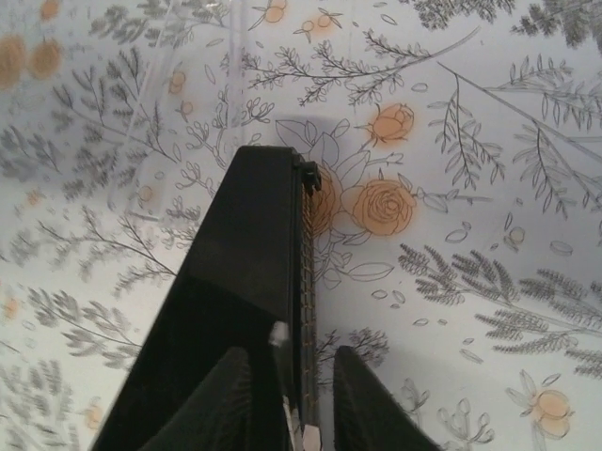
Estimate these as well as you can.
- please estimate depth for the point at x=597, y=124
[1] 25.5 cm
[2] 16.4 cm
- [2]
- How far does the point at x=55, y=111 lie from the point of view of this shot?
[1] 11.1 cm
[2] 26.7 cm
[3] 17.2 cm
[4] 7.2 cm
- [2]
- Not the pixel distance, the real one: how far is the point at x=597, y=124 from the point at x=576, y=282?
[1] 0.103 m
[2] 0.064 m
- [2]
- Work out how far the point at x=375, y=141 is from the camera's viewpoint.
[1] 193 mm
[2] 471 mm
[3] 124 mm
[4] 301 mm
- [1]
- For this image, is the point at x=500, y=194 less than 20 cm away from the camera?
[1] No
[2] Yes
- [2]
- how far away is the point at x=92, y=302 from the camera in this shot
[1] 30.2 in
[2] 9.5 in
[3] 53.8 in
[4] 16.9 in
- [2]
